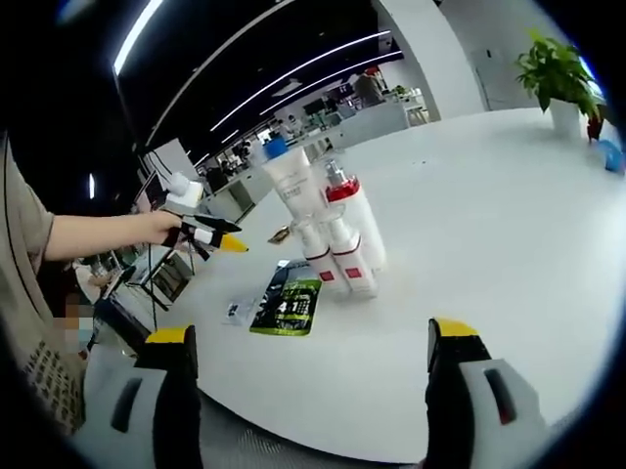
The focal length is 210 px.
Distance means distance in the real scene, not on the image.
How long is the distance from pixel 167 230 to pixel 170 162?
4362mm

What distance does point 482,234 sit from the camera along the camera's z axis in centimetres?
21.0

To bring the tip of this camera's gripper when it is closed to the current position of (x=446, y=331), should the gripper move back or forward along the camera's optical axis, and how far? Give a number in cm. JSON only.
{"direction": "back", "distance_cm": 5.9}

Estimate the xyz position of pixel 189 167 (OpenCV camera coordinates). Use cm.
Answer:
(-261.9, -141.8, 369.2)

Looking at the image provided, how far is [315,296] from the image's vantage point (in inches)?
11.00

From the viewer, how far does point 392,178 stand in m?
0.479

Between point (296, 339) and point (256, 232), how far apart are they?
0.441 meters

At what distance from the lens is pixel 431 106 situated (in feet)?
6.344

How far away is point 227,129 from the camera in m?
4.488

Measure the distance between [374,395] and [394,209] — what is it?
31.5 cm

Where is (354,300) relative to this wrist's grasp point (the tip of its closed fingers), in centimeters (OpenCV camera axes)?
(4.2, 2.9, 11.8)

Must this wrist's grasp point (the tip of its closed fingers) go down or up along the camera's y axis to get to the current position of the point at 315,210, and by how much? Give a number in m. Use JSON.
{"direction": "up", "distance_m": 0.083}

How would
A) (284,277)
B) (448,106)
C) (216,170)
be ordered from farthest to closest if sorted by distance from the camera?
(216,170)
(448,106)
(284,277)

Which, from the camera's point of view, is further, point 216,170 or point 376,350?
point 216,170

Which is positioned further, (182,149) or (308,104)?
(308,104)

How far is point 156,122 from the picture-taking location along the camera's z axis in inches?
96.27

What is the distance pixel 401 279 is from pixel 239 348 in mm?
248

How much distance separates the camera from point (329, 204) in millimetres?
229

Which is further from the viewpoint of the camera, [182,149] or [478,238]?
[182,149]

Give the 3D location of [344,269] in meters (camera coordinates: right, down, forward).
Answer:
(0.035, 0.038, 0.216)

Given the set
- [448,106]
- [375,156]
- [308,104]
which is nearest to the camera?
[375,156]

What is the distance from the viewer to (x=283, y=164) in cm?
22.8

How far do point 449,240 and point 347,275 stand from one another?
156 mm

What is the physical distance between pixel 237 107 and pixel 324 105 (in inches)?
79.81

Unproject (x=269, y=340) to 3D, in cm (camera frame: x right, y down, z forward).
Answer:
(-5.8, 14.7, 25.2)

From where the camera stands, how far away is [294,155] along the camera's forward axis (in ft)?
0.721

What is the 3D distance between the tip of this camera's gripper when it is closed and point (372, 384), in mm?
98
